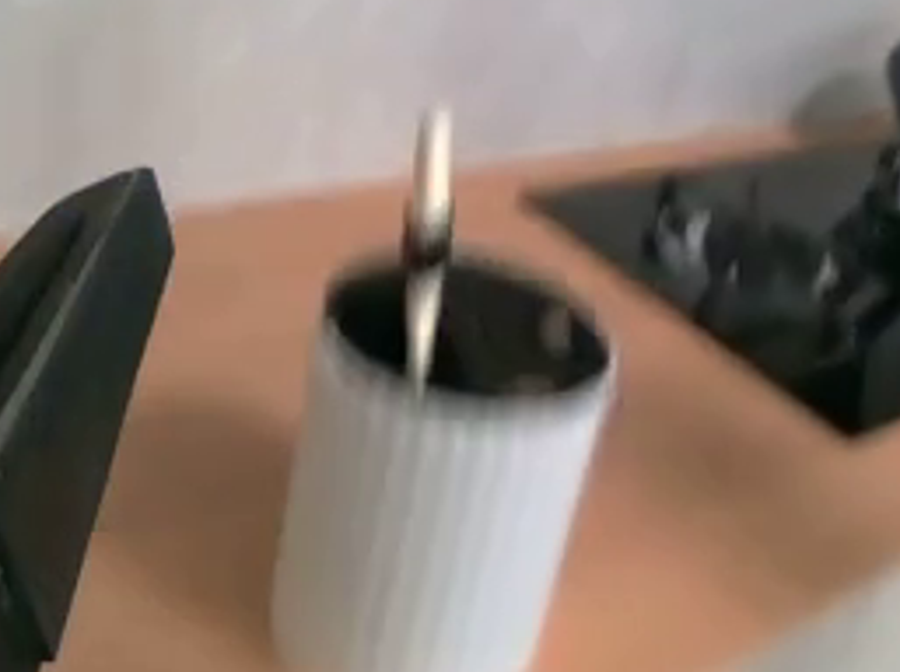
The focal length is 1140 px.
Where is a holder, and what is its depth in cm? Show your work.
Location: (435, 526)
Opposite edges: (297, 453), (567, 530)
Apparent size = sqrt((567 - 297)**2 + (530 - 453)**2) = 281 px
Real size ~ 13.0 cm
Depth = focal length * real size / apparent size = 1140 * 13.0 / 281 = 52.7 cm
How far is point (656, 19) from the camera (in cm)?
120.8
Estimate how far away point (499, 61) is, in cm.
110.6
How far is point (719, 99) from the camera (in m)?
1.343
